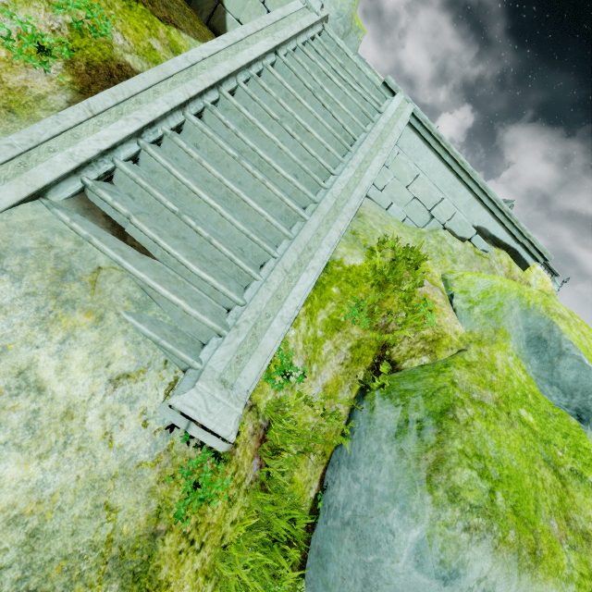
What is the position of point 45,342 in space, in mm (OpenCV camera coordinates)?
(-1928, 360, 2281)

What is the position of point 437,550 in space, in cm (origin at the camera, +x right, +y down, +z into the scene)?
(149, 267, 310)

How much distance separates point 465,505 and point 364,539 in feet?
3.97

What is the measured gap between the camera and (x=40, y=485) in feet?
6.73

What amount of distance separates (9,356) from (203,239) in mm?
1937

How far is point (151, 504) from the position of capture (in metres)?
2.46

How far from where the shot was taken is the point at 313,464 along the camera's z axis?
13.5 feet

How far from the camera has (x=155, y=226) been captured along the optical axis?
318 cm

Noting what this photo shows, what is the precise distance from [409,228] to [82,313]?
21.7 feet

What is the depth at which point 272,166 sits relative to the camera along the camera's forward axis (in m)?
4.19

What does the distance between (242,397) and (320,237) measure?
231cm

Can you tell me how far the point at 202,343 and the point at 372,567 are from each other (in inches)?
124

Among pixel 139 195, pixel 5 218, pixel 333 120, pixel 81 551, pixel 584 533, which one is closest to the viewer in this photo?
pixel 81 551

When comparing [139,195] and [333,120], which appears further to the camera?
[333,120]

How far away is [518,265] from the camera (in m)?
7.96

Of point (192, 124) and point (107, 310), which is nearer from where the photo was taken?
point (107, 310)

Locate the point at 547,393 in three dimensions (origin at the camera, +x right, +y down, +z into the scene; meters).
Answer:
(4.45, 1.73, 5.24)

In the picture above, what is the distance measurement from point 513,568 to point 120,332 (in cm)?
461

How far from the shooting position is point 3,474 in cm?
194

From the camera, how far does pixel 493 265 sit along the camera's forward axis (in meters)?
7.39

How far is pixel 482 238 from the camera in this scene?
25.0 ft

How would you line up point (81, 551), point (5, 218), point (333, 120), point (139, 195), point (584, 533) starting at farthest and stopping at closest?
1. point (333, 120)
2. point (584, 533)
3. point (139, 195)
4. point (5, 218)
5. point (81, 551)

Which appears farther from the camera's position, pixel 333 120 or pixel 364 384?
pixel 333 120
